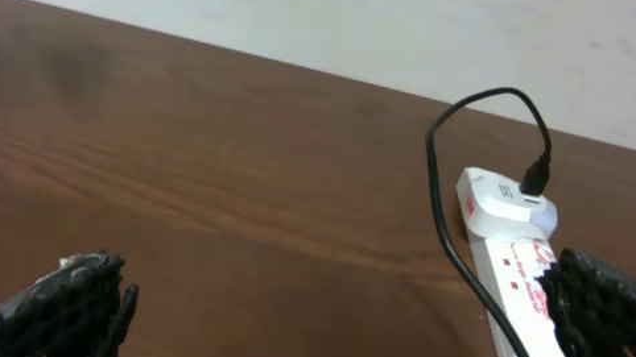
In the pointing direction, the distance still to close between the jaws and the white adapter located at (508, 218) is 20.0 centimetres.
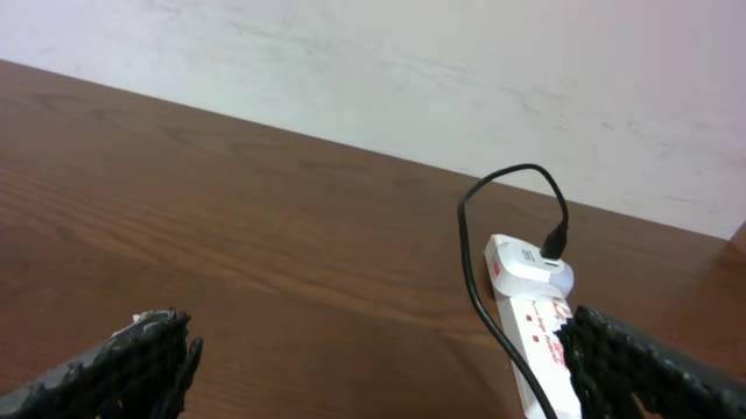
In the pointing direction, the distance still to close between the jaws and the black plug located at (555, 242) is 22.0 centimetres.
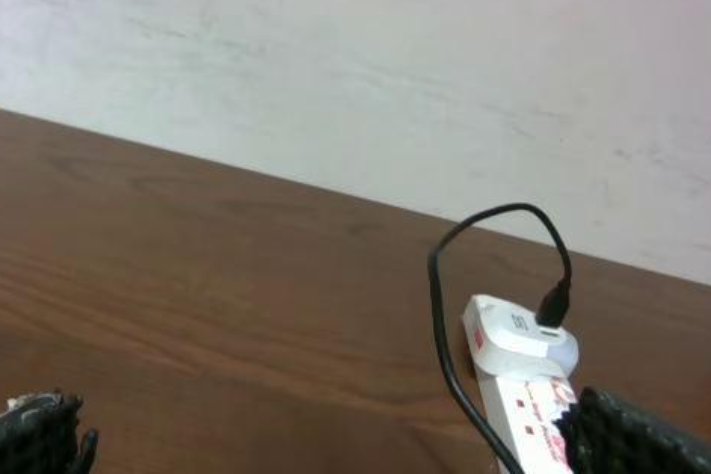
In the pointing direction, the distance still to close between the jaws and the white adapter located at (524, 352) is 19.9 centimetres.
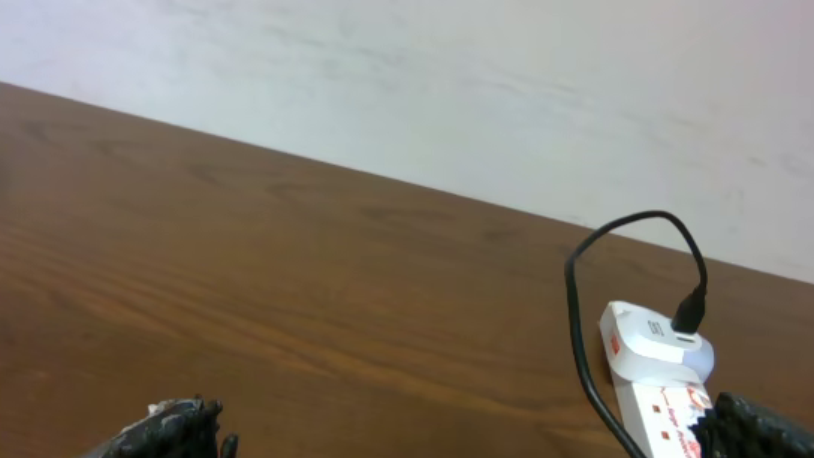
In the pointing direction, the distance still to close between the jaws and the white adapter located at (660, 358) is 19.9 centimetres.
